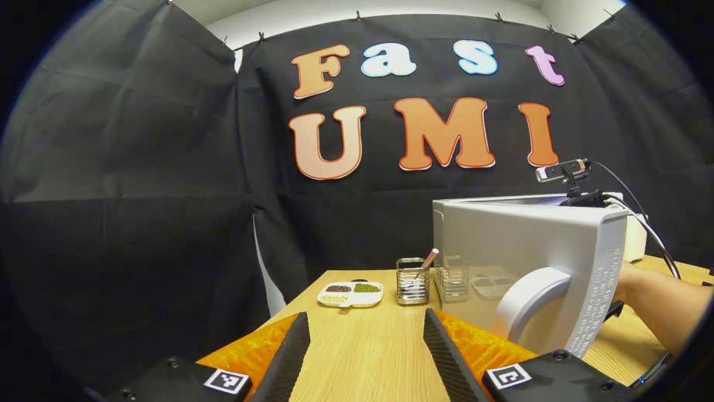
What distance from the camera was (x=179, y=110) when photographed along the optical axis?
63.9 cm

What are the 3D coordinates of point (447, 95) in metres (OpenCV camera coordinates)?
(0.357, -0.476, 0.848)

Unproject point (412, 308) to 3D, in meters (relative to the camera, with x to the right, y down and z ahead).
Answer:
(0.124, 0.273, 0.497)

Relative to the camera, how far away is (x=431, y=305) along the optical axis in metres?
0.499

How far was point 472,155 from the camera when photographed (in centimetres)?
83.0

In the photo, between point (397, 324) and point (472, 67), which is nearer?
point (397, 324)

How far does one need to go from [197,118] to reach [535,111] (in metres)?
1.328

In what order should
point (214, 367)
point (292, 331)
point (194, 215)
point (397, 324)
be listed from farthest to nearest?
point (194, 215)
point (397, 324)
point (292, 331)
point (214, 367)

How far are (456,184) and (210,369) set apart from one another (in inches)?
35.79

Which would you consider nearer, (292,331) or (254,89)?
(292,331)

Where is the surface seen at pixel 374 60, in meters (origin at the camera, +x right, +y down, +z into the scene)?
(0.074, -0.690, 0.907)

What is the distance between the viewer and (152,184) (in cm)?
51.9

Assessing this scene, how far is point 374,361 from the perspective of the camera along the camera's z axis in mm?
298

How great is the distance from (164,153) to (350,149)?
663 mm

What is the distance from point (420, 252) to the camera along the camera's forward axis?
35.22 inches

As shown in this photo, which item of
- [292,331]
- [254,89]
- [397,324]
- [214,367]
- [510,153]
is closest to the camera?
[214,367]

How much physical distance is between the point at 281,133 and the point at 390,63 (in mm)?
580

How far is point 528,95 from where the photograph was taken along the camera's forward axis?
766mm

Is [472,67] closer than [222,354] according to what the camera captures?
No

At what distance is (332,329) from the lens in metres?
0.411

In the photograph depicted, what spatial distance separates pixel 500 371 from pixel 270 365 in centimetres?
9.5

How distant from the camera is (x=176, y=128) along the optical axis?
0.629 m

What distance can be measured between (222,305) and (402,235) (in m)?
0.720
